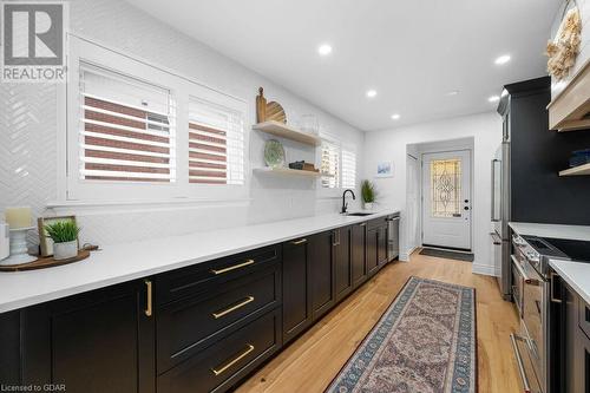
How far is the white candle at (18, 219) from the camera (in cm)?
111.5
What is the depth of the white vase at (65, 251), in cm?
117.1
